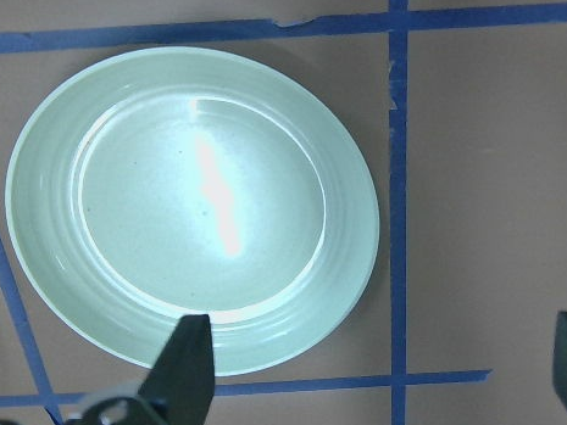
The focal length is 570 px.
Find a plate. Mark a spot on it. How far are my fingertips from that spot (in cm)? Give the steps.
Where the fingertips would meet: pixel (382, 326), depth ≈ 15.9 cm
Plate: pixel (183, 183), depth ≈ 31.5 cm
Ahead = object depth − fingertip depth = 31.5 − 15.9 = 15.6 cm
Right of the fingertips ≈ -9.9 cm
Down from the fingertips ≈ -4.2 cm
Total distance = √(ahead² + right² + down²) = √(15.6² + (-9.9)² + (-4.2)²) = 18.9 cm
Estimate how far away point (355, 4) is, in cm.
28.4
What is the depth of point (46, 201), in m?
0.31
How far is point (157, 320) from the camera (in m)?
0.35
